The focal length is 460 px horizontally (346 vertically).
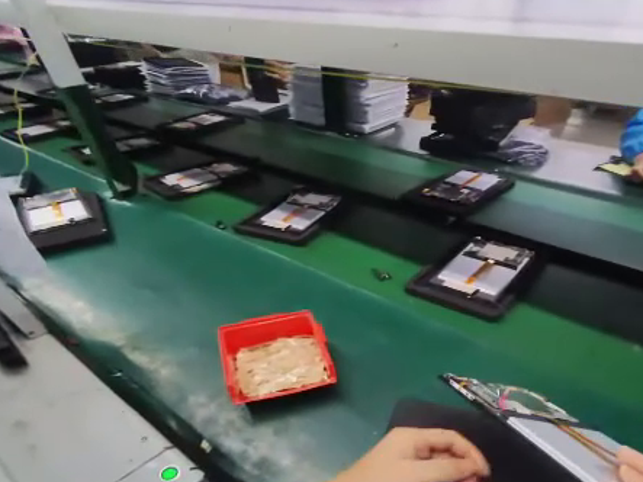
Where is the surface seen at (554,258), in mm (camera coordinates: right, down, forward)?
(417, 44, 785)

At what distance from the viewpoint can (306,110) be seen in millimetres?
1563

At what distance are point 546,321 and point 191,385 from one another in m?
0.51

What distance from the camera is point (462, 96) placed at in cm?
115.9

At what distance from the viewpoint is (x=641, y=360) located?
55.3 cm

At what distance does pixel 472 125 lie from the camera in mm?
1187

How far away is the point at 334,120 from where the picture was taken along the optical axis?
1.48m

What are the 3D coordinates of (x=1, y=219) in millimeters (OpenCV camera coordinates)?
(-402, -32, 630)

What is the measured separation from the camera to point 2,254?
68.3 centimetres

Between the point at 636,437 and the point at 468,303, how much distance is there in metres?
0.30

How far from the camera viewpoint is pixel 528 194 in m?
1.02

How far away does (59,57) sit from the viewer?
898mm

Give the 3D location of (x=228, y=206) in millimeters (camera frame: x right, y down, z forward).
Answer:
(-196, -91, 1037)

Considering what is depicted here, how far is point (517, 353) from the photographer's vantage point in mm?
572

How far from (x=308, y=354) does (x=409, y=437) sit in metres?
0.26
